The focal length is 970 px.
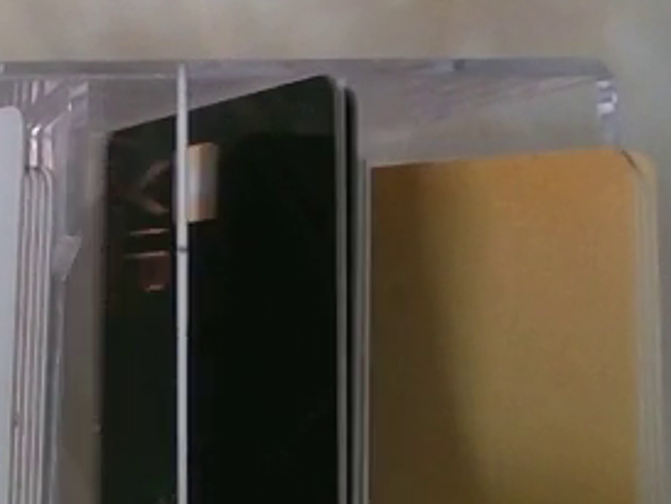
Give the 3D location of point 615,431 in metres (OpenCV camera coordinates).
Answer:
(0.031, 0.020, 0.116)

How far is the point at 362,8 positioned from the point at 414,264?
2.90 inches

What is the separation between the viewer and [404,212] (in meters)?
0.130

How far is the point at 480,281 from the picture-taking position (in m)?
0.125

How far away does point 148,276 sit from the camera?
0.115 m

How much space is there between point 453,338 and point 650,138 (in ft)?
0.293

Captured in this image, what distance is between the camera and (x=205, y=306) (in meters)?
0.110

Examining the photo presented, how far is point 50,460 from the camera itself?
0.121 m

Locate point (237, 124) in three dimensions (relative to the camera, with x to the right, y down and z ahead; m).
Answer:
(-0.012, -0.015, 0.115)

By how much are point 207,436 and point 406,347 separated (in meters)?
0.033

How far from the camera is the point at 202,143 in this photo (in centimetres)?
11.5

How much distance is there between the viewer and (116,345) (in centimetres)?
11.9

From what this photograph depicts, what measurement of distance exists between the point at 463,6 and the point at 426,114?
66 millimetres

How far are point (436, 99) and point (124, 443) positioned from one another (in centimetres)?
6.0

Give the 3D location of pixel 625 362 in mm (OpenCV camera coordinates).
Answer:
(32, 12, 116)

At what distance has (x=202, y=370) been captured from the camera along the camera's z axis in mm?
108

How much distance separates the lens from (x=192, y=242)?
112 millimetres
